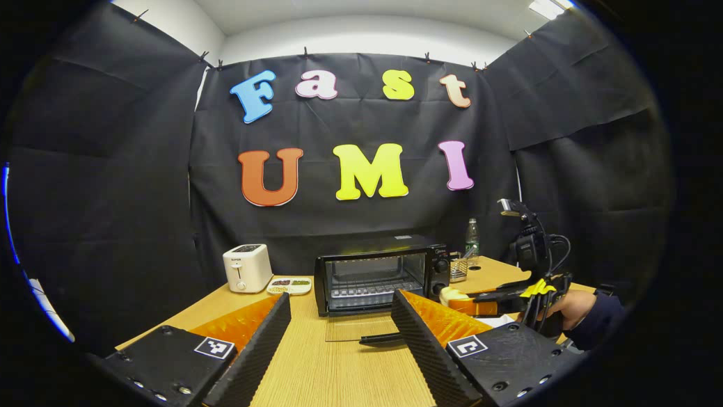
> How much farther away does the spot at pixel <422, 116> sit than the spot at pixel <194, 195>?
around 27.7 cm
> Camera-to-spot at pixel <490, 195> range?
around 102.9 cm
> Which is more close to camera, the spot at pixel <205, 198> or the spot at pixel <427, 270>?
the spot at pixel <427, 270>
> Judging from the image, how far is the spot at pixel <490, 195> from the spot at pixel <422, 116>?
around 60.2 cm
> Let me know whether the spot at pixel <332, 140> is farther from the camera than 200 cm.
no
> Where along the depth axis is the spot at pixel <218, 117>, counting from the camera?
around 87.7 cm
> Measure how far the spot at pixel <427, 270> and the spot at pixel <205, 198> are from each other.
around 95.2 cm
